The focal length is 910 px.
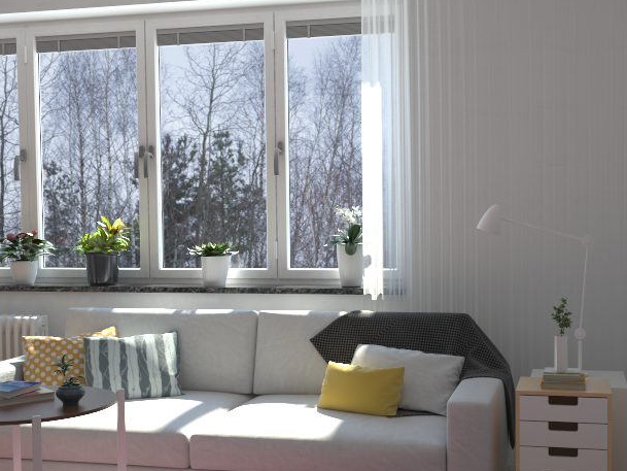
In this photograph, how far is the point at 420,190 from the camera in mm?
4498

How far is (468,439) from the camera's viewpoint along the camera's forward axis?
11.1 feet

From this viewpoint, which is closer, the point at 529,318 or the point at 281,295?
the point at 529,318

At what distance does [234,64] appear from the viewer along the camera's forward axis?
511 centimetres

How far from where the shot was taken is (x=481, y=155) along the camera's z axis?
14.4 feet

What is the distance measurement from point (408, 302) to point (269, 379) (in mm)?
784

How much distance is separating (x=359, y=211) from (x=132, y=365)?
1.45 meters

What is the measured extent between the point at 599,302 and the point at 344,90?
69.1 inches

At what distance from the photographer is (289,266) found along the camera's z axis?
5.03m

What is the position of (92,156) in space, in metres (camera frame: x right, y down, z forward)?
(-1.27, -0.46, 5.36)

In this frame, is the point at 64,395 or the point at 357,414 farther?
the point at 357,414

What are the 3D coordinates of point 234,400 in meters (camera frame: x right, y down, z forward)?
(-0.37, 0.78, 4.31)

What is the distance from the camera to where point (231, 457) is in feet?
12.0

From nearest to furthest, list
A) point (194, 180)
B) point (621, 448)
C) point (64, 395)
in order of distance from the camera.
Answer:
point (64, 395) < point (621, 448) < point (194, 180)

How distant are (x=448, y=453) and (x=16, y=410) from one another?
1.55 meters

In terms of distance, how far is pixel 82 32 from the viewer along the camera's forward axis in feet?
17.5

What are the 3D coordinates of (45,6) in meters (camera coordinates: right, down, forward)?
(-1.46, -1.25, 5.13)

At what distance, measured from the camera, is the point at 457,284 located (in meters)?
4.44

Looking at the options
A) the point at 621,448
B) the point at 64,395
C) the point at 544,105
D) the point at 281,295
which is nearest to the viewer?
the point at 64,395

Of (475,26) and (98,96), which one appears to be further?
(98,96)

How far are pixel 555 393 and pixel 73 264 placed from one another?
123 inches

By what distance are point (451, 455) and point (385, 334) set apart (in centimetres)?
93

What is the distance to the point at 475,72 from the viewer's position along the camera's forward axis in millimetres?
4401
